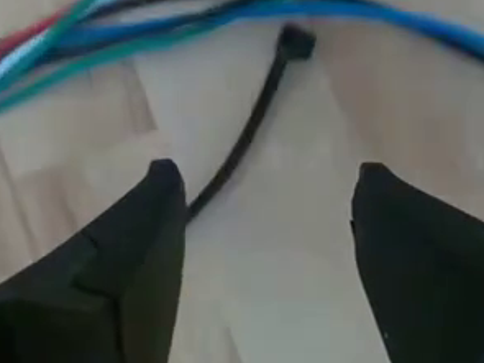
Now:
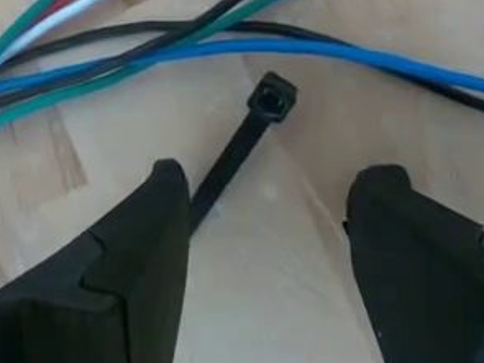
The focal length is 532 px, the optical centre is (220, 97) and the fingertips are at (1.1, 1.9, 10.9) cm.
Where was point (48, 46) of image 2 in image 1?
[130, 2]
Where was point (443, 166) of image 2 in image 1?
[479, 126]
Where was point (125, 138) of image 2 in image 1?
[195, 89]
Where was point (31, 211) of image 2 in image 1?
[100, 154]
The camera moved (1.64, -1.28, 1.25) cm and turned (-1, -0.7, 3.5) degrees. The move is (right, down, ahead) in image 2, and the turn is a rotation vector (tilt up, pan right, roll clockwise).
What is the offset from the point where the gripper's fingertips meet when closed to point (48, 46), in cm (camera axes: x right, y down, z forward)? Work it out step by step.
Match in image 1: (130, 2)
Lens distortion: small
Without the rotation = (130, 2) rotated by (1, 0.7, -3.5) degrees = (130, -2)
Shift in x = 130 - 48 = 82 px
Pixels from centre = 130 - 220 = -90 px
Depth = (focal length · move right - pixels from centre · move ahead) / shift = (532 · 1.64 - (-90) · 1.25) / 82 = (872.48 - (-112.5)) / 82 = 984.98 / 82 = 12.0 cm
Right of the camera = (x - centre x) · depth / focal length = (48 - 220) · 12.0 / 532 = -3.9 cm
Down from the camera = (y - centre y) · depth / focal length = (46 - 97) · 12.0 / 532 = -1.2 cm
From the fingertips = (right, down, depth) - fingertips = (-3.9, -1.2, 12.0) - (1.1, 1.9, 10.9) = (-5.0, -3.1, 1.1) cm
Between the fingers? no
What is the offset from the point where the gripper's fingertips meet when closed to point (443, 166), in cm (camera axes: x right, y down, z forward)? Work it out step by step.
Match in image 1: (479, 126)
Lens distortion: small
Without the rotation = (479, 126) rotated by (1, 0.7, -3.5) degrees = (488, 101)
Shift in y = 101 - 166 = -65 px
Pixels from centre = 101 - 97 = 4 px
Depth = (focal length · move down - pixels from centre · move ahead) / shift = (532 · (-1.28) - 4 · 1.25) / (-65) = (-680.96 - 5) / (-65) = -685.96 / (-65) = 10.6 cm
Right of the camera = (x - centre x) · depth / focal length = (443 - 220) · 10.6 / 532 = 4.4 cm
Down from the camera = (y - centre y) · depth / focal length = (166 - 97) · 10.6 / 532 = 1.4 cm
From the fingertips = (right, down, depth) - fingertips = (4.4, 1.4, 10.6) - (1.1, 1.9, 10.9) = (3.3, -0.5, -0.3) cm
Between the fingers? maybe
